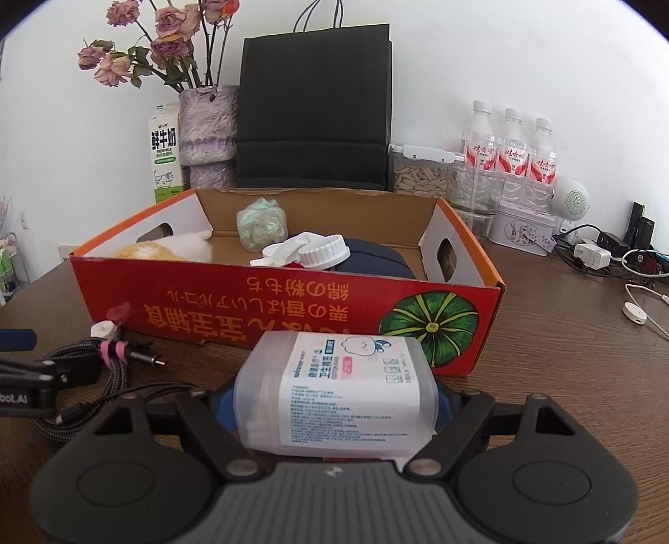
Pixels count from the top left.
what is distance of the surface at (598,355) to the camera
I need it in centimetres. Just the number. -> 20.9
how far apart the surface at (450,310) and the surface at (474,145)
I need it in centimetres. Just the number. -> 41.1
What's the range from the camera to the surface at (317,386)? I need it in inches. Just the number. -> 4.0
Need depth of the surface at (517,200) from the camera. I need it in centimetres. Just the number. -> 46.5
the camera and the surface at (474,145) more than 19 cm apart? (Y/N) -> Y
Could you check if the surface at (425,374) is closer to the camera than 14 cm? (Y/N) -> Y
